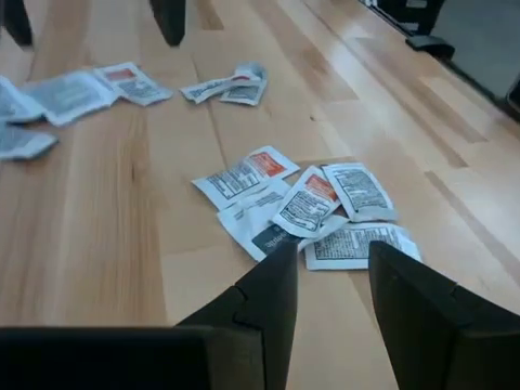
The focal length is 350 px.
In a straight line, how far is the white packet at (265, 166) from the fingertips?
around 125 mm
